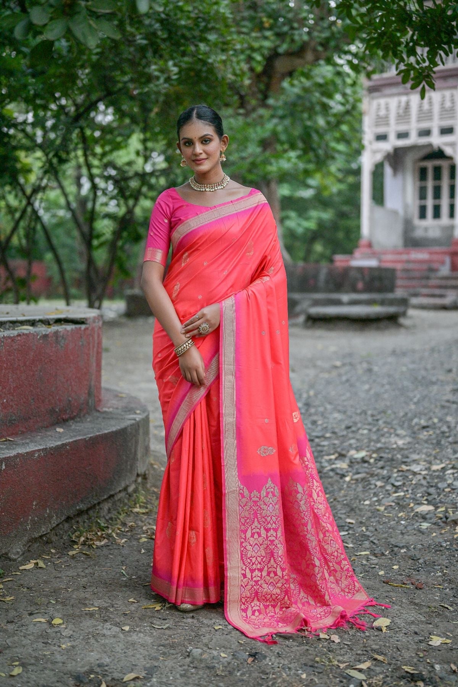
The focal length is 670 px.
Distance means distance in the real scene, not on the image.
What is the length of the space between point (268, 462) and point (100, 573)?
0.91 m

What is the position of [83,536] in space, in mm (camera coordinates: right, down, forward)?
(-662, 875, 3051)

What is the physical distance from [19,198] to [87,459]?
6646mm

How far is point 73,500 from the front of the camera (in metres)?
3.00

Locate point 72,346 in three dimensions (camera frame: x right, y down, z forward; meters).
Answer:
(-0.75, 0.02, 3.20)

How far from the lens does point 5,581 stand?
2.60 metres

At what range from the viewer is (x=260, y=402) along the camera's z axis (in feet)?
7.91

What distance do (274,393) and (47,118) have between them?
19.8 feet

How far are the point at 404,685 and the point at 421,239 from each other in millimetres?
17160

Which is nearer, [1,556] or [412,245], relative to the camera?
[1,556]

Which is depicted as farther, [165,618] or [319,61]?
[319,61]

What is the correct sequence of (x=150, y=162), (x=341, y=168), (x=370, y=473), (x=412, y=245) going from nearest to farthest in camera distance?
(x=370, y=473) → (x=150, y=162) → (x=412, y=245) → (x=341, y=168)

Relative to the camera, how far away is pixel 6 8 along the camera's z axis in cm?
404

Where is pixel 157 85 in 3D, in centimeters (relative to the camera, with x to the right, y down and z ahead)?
(-59, -210, 547)

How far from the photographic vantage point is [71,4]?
2209 millimetres

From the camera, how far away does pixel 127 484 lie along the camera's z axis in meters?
3.46

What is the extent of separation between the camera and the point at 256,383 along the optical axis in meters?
2.41

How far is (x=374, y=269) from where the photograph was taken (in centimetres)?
1248

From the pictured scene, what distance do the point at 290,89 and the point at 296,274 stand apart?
4.42 meters

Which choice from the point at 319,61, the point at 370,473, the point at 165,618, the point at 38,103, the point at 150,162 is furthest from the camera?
the point at 150,162

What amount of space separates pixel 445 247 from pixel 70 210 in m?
11.7

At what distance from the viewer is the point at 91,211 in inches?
352

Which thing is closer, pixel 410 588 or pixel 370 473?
pixel 410 588
